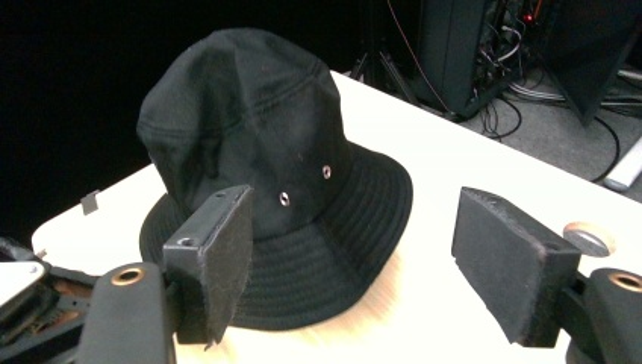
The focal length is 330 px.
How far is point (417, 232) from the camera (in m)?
0.399
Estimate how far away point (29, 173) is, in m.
0.992
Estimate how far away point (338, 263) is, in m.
0.229
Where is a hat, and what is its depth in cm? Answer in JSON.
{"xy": [241, 123], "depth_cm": 23.3}
